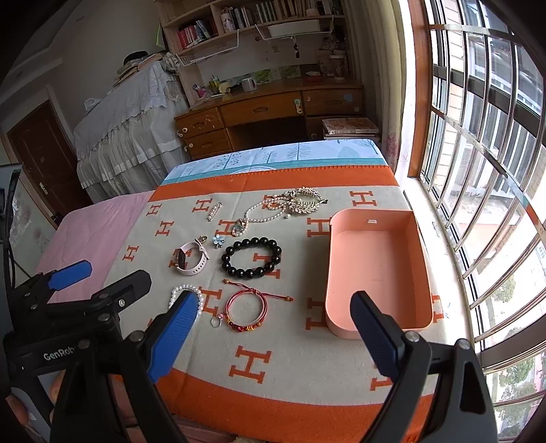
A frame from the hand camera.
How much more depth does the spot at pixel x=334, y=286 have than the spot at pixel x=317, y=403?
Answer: Roughly 3.6 inches
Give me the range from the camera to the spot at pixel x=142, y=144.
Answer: Roughly 46.9 inches
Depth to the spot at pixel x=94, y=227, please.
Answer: Roughly 32.8 inches
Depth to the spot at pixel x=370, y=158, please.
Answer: Roughly 17.8 inches
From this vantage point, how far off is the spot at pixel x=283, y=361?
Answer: Roughly 8.7 inches
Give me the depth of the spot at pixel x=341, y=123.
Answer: Roughly 33.8 inches
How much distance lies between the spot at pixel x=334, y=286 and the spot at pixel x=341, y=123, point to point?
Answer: Roughly 34.7 inches
